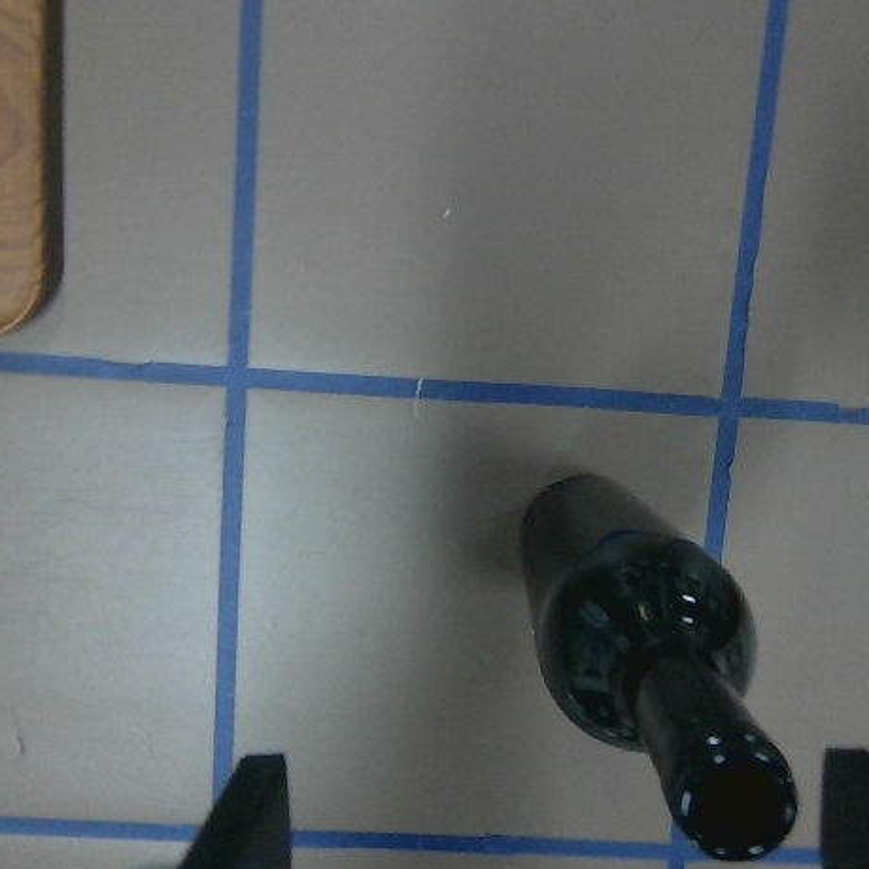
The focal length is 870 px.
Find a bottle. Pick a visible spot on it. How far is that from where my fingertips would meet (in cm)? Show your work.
Where the fingertips would meet: at (548, 770), depth ≈ 16.0 cm
Bottle: at (641, 622), depth ≈ 26.4 cm
Forward = object depth - fingertip depth = 26.4 - 16.0 = 10.4 cm
Right of the fingertips ≈ 3.6 cm
Down from the fingertips ≈ -0.7 cm
Distance = sqrt(forward^2 + right^2 + down^2) = sqrt(10.4^2 + 3.6^2 + (-0.7)^2) = 11.0 cm
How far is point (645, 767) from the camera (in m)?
0.46
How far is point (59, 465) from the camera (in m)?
0.42
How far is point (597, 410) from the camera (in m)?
0.43
